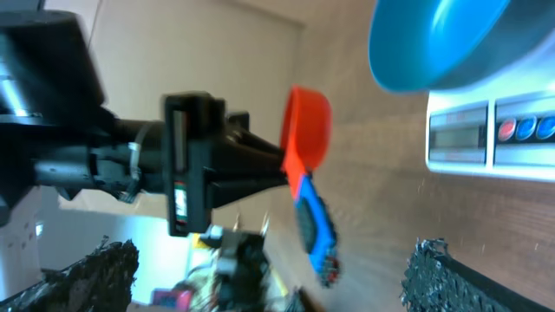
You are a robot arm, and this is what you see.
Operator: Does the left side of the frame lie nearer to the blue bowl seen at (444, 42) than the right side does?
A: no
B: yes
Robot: A: no
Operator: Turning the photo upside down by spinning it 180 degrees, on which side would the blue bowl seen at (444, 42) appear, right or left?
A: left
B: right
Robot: A: left
